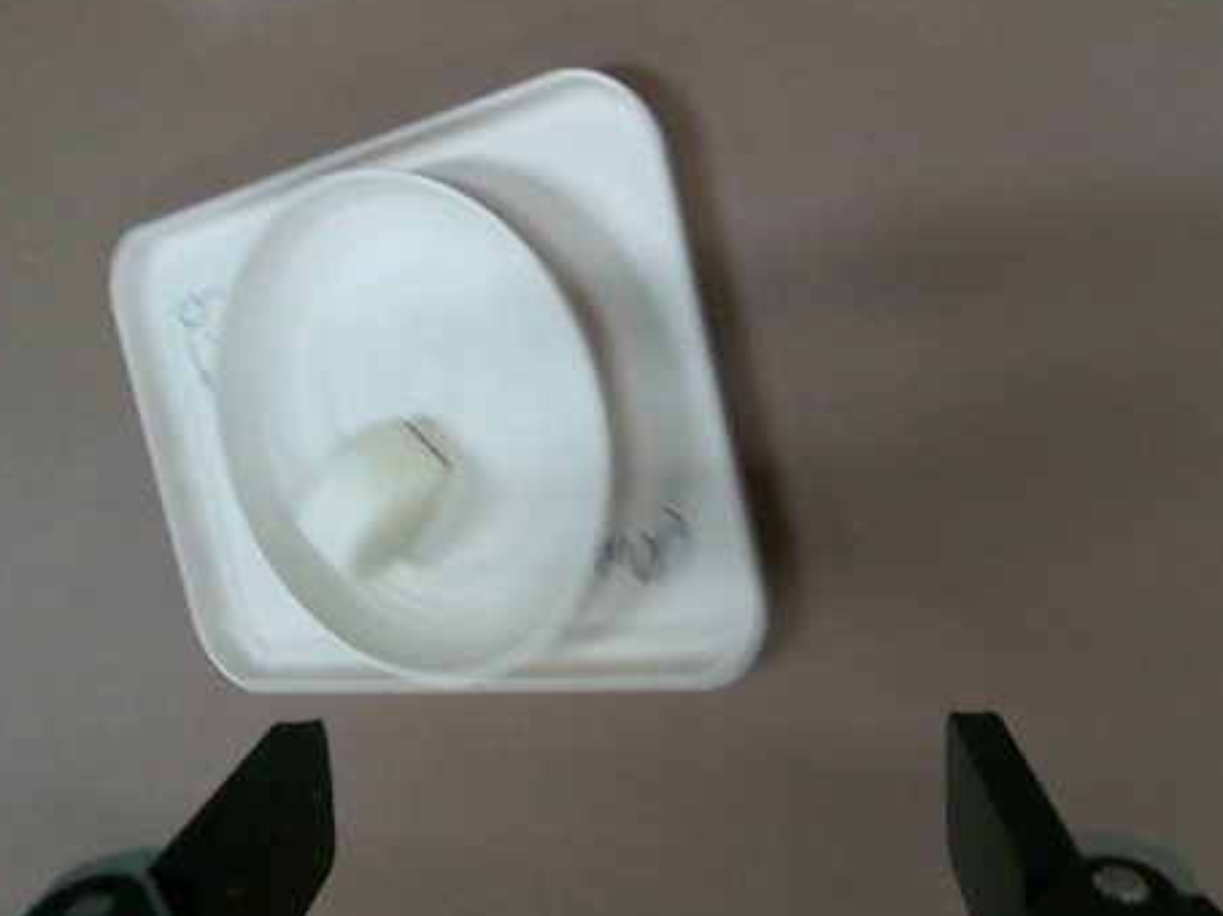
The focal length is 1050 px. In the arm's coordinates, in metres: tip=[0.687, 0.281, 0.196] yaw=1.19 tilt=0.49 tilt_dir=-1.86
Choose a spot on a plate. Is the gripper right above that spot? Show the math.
Plate: at (387, 301)
Where the gripper would land: (945, 456)
Gap right in the image ≈ -0.228 m
Gap up in the image ≈ 0.040 m
Image right, in the arm's axes = (cos(yaw), sin(yaw)) = (cos(1.19), sin(1.19)) = (0.372, 0.928)
Image up, in the arm's axes = (-sin(yaw), cos(yaw)) = (-0.928, 0.372)
Move = gap right × image right + gap up × image up = -0.228 × (0.372, 0.928) + 0.040 × (-0.928, 0.372) = (-0.122, -0.197) m
Target = tip + move = (0.687, 0.281) + (-0.122, -0.197) = (0.565, 0.084) m
Distance to move = √((-0.122)² + (-0.197)²) = 0.232 m
Lined up (within 0.02 m)? 0.232 ≥ 0.02, so no
